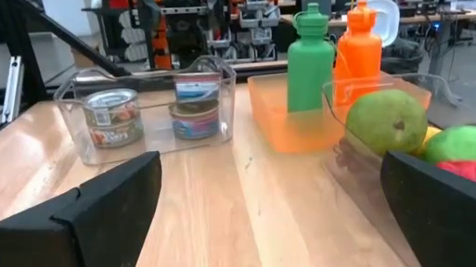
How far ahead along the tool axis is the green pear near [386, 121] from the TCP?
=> That'd be 18.2 cm.
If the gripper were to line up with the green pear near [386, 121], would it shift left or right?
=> Hmm, right.
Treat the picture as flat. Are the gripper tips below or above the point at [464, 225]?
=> In the picture, the gripper tips are above the point at [464, 225].
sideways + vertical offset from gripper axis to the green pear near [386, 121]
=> It's 13.5 cm right and 6.0 cm down.
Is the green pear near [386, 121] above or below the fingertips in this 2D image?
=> The green pear near [386, 121] appears above the fingertips in the 2D image.
